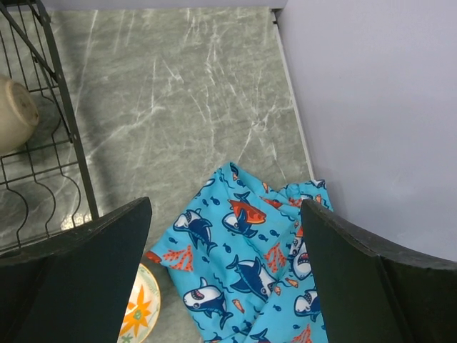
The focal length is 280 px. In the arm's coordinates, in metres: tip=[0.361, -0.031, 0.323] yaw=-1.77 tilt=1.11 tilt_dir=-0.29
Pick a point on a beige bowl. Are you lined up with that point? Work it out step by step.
Beige bowl: at (18, 108)
Spot straight below the gripper: (197, 223)
Gap right in the image: about -0.230 m
Gap up in the image: about 0.134 m
Image right, in the arm's axes = (cos(yaw), sin(yaw)) = (cos(-1.77), sin(-1.77)) = (-0.198, -0.980)
Image up, in the arm's axes = (-sin(yaw), cos(yaw)) = (0.980, -0.198)
Move = gap right * image right + gap up * image up = -0.230 * (-0.198, -0.980) + 0.134 * (0.980, -0.198) = (0.177, 0.199) m
Goal = tip + move = (0.361, -0.031) + (0.177, 0.199) = (0.538, 0.168) m
Length of the move = sqrt(0.177^2 + 0.199^2) = 0.266 m
Lined up (within 0.02 m)? 0.266 >= 0.02, so no
